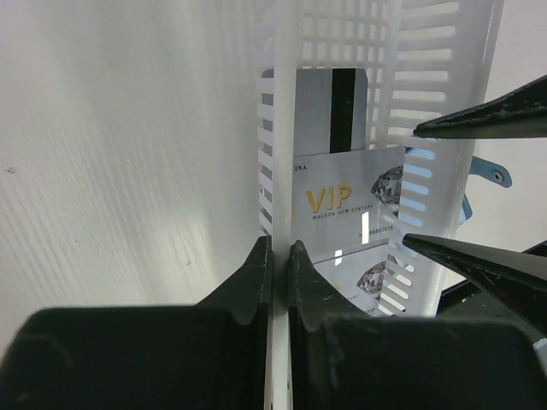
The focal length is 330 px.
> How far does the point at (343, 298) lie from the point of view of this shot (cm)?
8.3 centimetres
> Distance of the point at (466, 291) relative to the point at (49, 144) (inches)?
15.5 inches
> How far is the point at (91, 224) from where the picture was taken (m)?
0.210 metres
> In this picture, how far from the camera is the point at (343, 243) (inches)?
7.0 inches
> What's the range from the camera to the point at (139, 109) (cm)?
20.2 centimetres
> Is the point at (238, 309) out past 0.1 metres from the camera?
No
